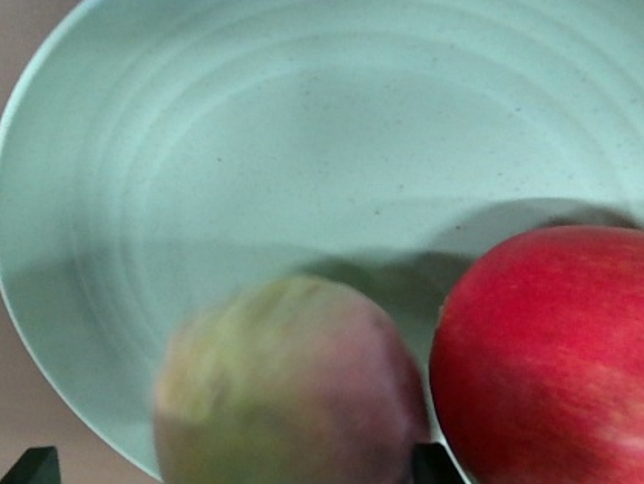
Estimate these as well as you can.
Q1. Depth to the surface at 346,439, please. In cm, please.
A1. It's 14.1cm away.

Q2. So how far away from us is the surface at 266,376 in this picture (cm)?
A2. I'd estimate 14.2cm.

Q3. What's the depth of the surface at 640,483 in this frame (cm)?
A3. The camera is 12.0cm from the surface at 640,483.

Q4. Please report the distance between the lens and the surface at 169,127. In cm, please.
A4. Somewhere near 16.7cm.

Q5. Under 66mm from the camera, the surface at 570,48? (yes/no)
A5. no

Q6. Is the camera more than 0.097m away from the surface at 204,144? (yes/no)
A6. yes

